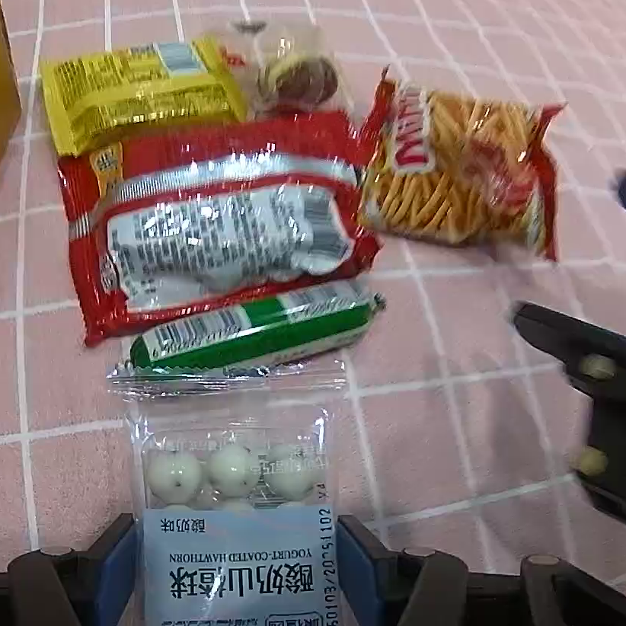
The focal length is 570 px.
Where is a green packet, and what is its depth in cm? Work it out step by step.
Pixel: (256, 334)
Endpoints: (250, 302), (265, 365)
Apparent size = sqrt((265 - 250)^2 + (365 - 302)^2) = 65 px
True size ≈ 2.1 cm
Distance from the camera = focal length * true size / apparent size = 570 * 2.1 / 65 = 18.4 cm
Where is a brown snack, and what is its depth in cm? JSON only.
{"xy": [301, 75], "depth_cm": 21.3}
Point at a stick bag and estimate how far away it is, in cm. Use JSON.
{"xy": [461, 167], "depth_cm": 19.8}
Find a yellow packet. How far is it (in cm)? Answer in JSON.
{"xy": [142, 91], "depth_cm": 21.8}
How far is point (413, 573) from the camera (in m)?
0.103
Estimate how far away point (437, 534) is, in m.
0.183
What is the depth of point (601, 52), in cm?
30.3
